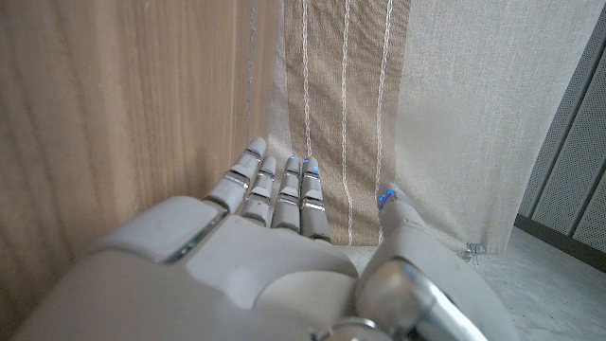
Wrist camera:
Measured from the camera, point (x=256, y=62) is 0.36 meters away.
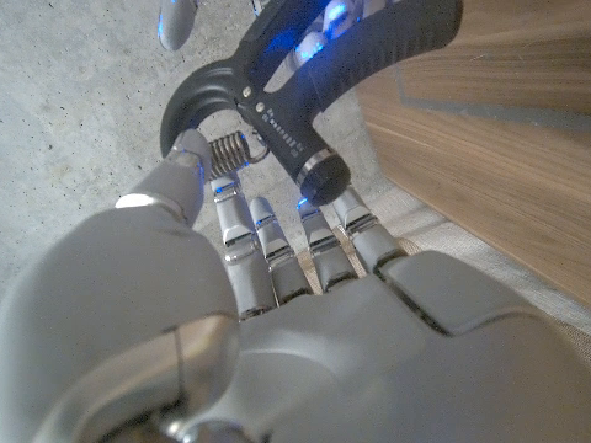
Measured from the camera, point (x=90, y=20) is 0.58 meters away.
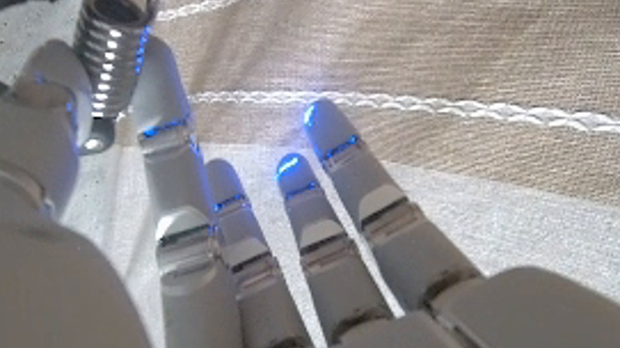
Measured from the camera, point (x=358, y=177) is 0.14 meters away.
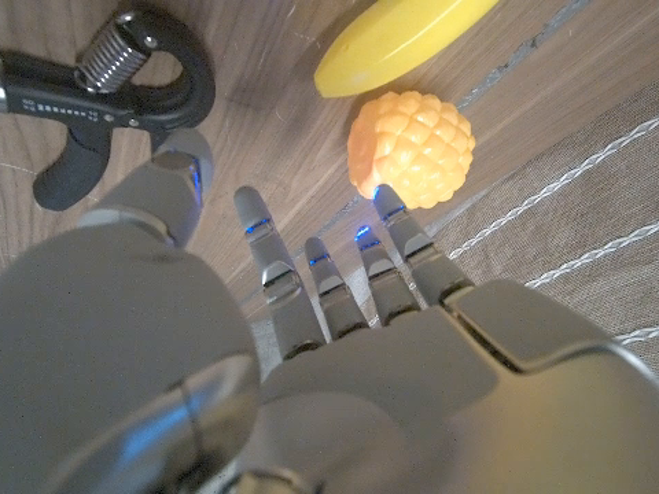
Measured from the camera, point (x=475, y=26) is 0.21 meters away.
